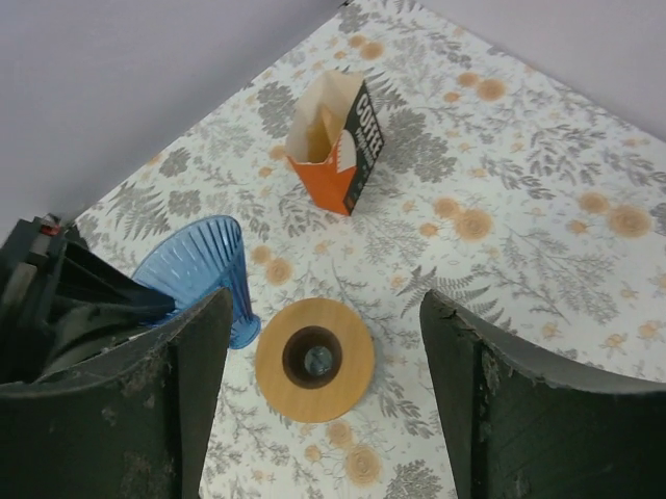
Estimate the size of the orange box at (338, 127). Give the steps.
True span ≈ 15.6 cm
Opposite edges: (309, 192), (362, 75)
Span in the image = √((362 - 309)² + (192 - 75)²) = 128 px
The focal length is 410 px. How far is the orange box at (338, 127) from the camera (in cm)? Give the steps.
Distance = focal length · true span / span in the image = 410 · 15.6 / 128 = 50.0 cm
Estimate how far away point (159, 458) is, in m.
0.085
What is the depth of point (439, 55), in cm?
64.3
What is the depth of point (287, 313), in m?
0.422
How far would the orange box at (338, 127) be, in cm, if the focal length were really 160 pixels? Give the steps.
Distance = focal length · true span / span in the image = 160 · 15.6 / 128 = 19.5 cm
